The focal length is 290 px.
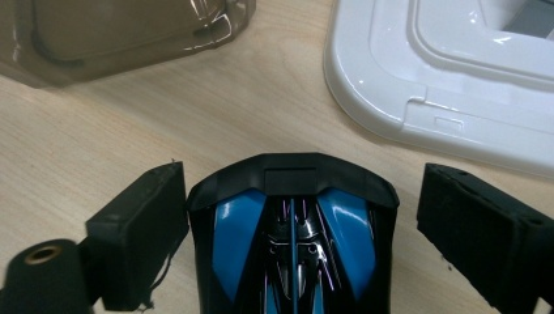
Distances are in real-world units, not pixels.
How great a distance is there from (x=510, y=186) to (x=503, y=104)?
0.037 metres

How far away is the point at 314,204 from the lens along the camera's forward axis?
0.082 meters

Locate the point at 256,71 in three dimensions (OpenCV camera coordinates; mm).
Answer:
(-10, -42, 140)

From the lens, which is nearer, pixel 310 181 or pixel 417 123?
pixel 310 181

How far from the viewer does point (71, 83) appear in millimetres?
141

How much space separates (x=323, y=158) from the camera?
0.083 m

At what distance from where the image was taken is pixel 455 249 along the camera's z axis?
77mm

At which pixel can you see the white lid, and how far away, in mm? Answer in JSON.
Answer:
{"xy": [451, 84], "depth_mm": 131}

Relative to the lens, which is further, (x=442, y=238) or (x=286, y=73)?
(x=286, y=73)

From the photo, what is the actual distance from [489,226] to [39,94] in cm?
19.0

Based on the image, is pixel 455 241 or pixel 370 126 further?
pixel 370 126

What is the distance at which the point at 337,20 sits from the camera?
0.443ft

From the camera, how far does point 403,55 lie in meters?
0.134

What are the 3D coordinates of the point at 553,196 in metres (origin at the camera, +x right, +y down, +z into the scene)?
(0.119, 0.017, 0.122)

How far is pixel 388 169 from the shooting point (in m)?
0.127

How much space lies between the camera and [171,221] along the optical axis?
8.0cm
